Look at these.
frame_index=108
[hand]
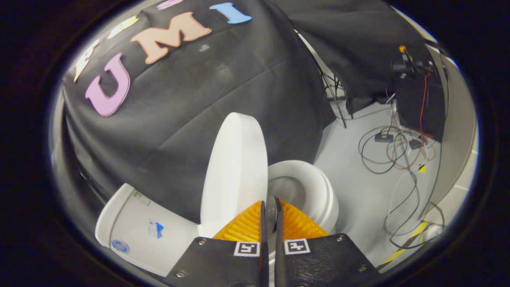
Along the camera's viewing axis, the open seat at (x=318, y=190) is 28.4 cm out.
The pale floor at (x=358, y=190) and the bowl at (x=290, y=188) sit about 42.5 cm from each other.
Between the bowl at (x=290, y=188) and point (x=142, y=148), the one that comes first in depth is the bowl at (x=290, y=188).
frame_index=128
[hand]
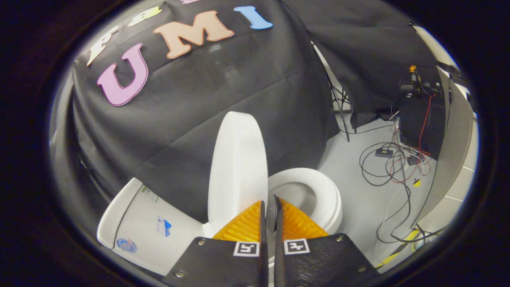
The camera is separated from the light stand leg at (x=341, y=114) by 104.6 cm.
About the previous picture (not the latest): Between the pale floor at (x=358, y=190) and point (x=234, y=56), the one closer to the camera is the pale floor at (x=358, y=190).
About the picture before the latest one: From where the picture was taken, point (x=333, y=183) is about 67.4 cm away.
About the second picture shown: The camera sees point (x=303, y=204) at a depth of 40.6 cm.
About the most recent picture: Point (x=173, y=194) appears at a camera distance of 65.7 cm.
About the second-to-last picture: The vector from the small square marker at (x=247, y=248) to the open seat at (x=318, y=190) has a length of 27.0 cm.
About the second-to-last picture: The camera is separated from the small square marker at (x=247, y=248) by 6.0 cm.
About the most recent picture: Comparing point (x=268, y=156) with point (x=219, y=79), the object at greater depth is point (x=268, y=156).
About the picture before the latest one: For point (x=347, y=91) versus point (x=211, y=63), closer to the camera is point (x=211, y=63).
